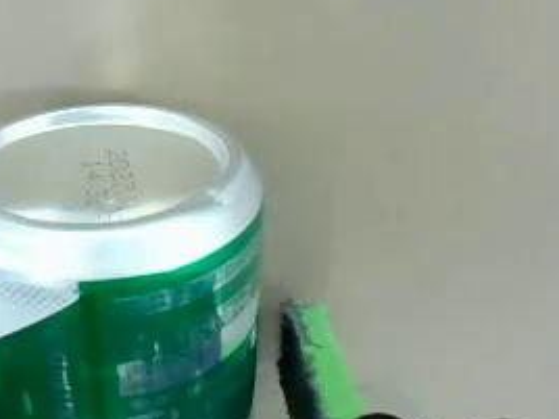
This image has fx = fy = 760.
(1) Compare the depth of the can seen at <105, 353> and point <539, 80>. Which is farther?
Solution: Point <539, 80>, I'd say.
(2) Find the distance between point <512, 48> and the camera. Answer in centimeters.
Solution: Around 14.6 centimeters.
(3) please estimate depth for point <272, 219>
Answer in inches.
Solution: Its depth is about 6.2 inches.
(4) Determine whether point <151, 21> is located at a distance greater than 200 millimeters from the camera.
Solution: No.
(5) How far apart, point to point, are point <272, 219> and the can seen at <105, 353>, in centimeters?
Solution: 6.2 centimeters or so.
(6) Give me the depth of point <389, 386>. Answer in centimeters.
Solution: Its depth is about 18.5 centimeters.
